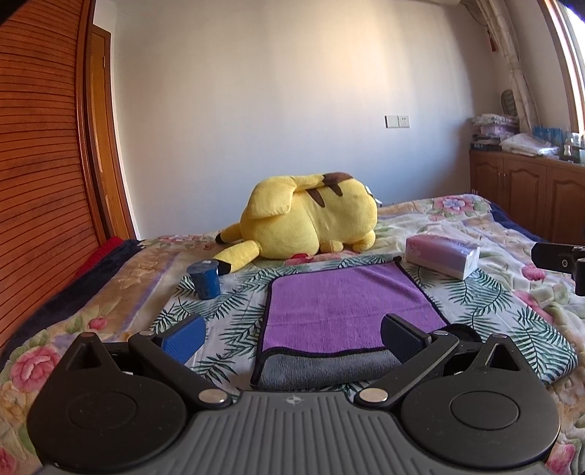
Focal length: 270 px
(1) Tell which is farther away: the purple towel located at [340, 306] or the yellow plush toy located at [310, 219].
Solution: the yellow plush toy
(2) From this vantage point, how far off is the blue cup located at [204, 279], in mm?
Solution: 518 millimetres
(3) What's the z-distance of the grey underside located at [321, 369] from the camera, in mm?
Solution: 306 millimetres
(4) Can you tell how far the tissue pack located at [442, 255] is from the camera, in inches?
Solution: 19.7 inches
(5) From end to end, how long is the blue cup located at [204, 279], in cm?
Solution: 7.9 centimetres
